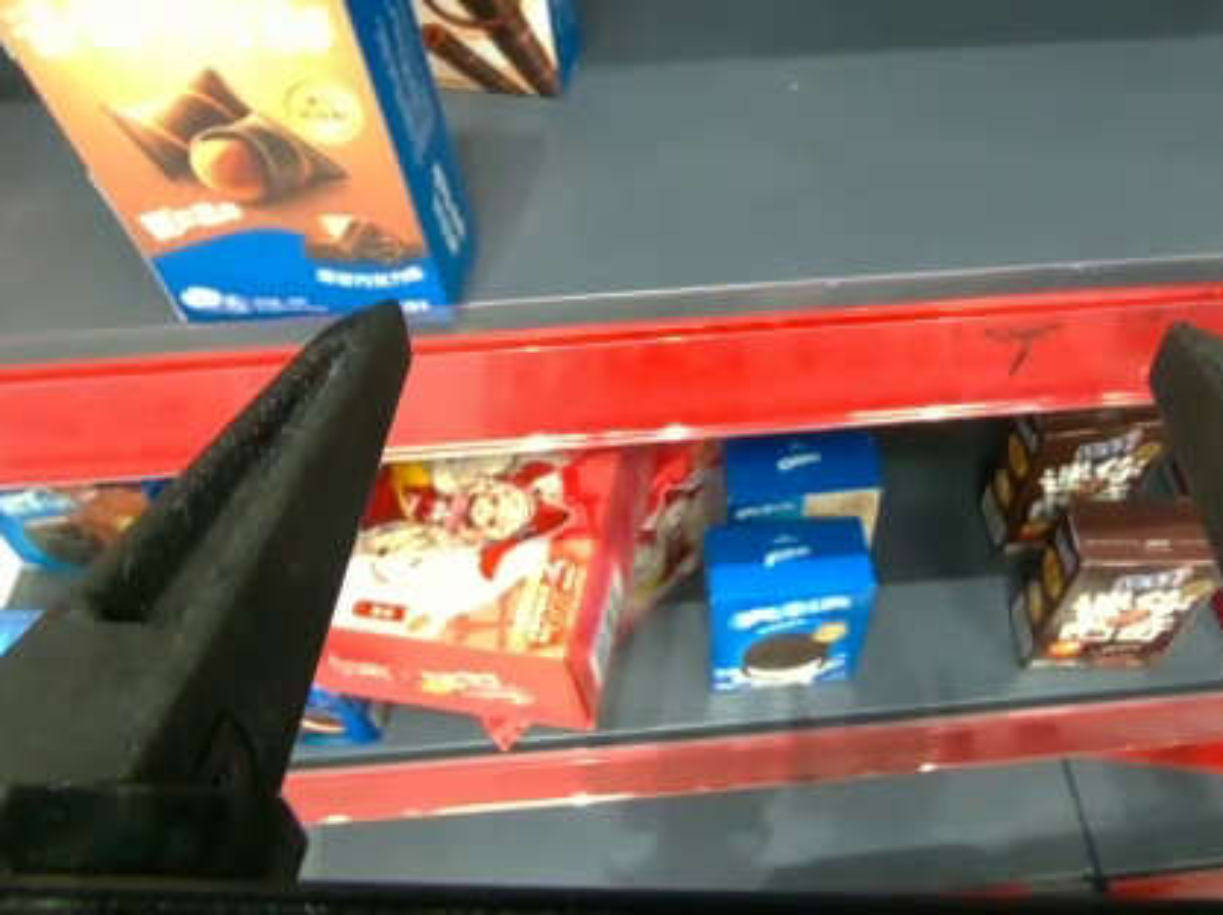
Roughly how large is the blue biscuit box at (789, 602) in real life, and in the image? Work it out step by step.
Physical size ≈ 9.5 cm
Edge pixels: (711, 608), (872, 597)
Size in the image = √((872 − 711)² + (608 − 597)²) = 161 px
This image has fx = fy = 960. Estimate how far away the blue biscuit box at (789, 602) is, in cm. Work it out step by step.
Distance from the camera = focal length × physical size / size in the image = 960 × 9.5 / 161 = 56.6 cm
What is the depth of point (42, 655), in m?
0.08
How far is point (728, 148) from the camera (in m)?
0.36
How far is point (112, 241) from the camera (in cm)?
32.4
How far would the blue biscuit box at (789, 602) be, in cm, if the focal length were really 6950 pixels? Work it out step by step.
Distance from the camera = focal length × physical size / size in the image = 6950 × 9.5 / 161 = 410.1 cm
